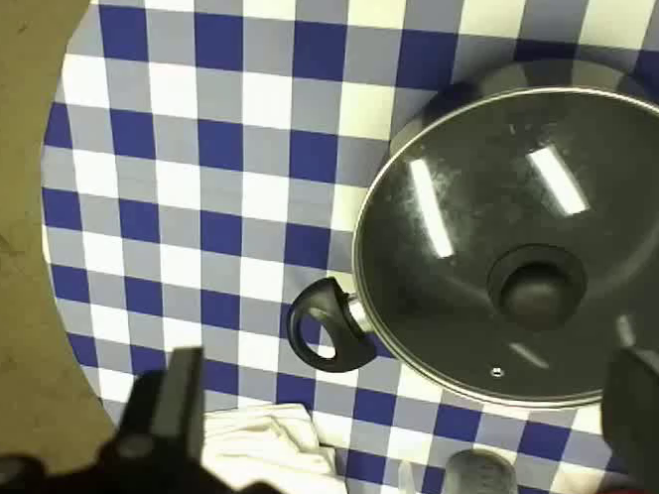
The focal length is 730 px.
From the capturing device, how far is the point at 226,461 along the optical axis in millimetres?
703

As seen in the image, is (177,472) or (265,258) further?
(265,258)

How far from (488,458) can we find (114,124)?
43.4 centimetres

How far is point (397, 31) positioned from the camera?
500 millimetres

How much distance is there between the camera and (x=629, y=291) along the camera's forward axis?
0.47 meters

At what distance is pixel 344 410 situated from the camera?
0.68 m

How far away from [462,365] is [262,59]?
0.844 ft

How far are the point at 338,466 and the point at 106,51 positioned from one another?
435 mm

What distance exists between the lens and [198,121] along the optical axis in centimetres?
56.3

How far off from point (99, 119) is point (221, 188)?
113mm

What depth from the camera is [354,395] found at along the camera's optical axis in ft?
2.19

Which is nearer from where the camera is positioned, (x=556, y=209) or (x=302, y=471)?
(x=556, y=209)

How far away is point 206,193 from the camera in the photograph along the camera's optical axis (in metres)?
0.59

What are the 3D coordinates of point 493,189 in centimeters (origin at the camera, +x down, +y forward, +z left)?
(-3.4, 46.0, -10.0)

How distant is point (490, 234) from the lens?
1.552 feet

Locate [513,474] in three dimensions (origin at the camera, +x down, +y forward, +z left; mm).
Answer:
(205, 659, -164)
